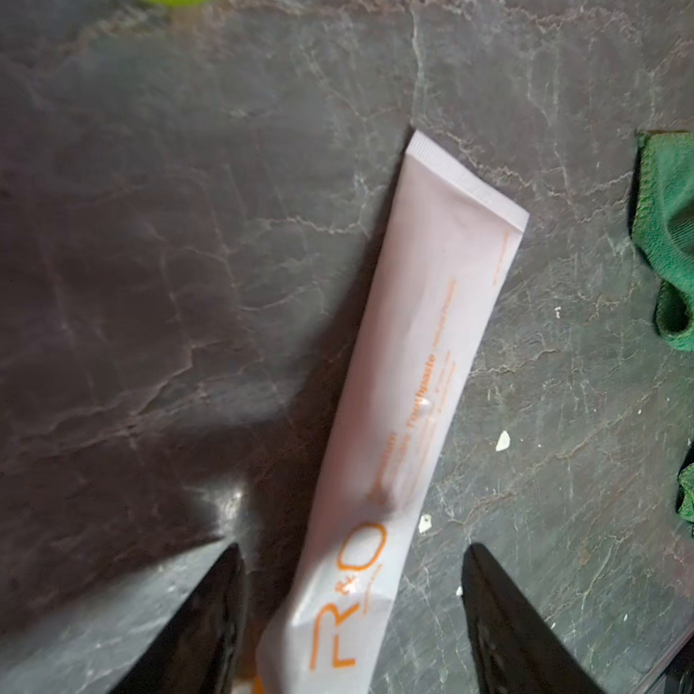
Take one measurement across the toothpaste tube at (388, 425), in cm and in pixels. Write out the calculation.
Real size ≈ 3.6 cm
Edge pixels: (336, 410), (444, 442)
Apparent size = sqrt((444 - 336)^2 + (442 - 410)^2) = 113 px
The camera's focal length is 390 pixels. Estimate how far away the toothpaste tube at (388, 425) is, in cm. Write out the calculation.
Depth = focal length * real size / apparent size = 390 * 3.6 / 113 = 12.4 cm
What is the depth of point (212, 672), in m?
0.078
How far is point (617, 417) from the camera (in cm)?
22.1
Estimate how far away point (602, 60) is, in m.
0.163
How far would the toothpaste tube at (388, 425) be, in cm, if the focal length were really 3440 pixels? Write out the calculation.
Depth = focal length * real size / apparent size = 3440 * 3.6 / 113 = 109.6 cm
